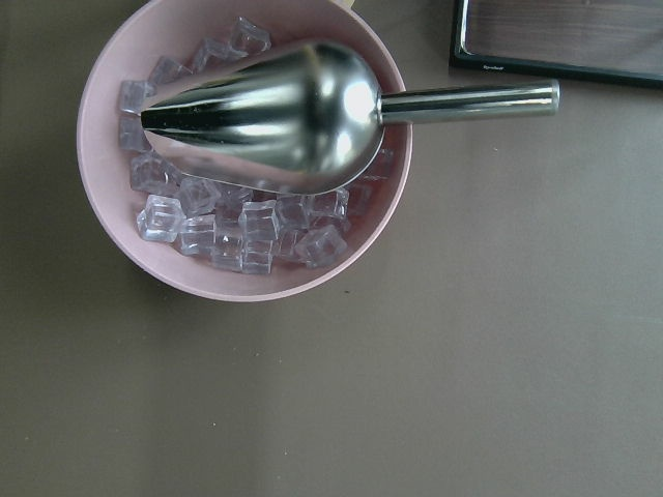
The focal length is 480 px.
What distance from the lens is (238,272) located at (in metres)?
0.332

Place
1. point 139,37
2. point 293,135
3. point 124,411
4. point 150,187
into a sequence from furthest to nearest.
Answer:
1. point 124,411
2. point 150,187
3. point 139,37
4. point 293,135

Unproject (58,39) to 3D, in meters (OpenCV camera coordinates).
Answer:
(-0.222, -0.168, 0.386)

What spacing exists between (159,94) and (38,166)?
153 millimetres

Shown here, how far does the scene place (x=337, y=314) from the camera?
14.84 inches

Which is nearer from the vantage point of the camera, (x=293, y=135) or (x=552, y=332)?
(x=293, y=135)

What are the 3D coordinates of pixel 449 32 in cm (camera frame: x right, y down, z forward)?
(9.4, -17.4, 38.8)

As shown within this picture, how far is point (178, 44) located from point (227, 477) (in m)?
0.320

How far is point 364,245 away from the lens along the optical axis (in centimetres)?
28.2

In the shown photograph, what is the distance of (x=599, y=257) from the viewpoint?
0.381 meters

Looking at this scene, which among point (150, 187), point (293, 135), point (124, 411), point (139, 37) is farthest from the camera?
point (124, 411)

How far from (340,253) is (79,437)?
0.255 m

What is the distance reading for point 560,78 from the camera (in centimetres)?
38.5

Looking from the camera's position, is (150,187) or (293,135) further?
(150,187)

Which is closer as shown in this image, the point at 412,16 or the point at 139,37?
the point at 139,37

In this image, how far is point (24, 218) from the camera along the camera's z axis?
378 millimetres

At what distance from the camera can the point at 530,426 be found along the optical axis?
0.374 m

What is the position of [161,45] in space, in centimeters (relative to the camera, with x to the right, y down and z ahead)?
(-11.3, -13.3, 31.4)

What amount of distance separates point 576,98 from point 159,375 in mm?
399

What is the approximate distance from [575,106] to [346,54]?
0.221 metres

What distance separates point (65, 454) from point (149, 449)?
65 millimetres

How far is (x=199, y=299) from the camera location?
37.7cm

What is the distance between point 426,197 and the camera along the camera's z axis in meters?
0.382
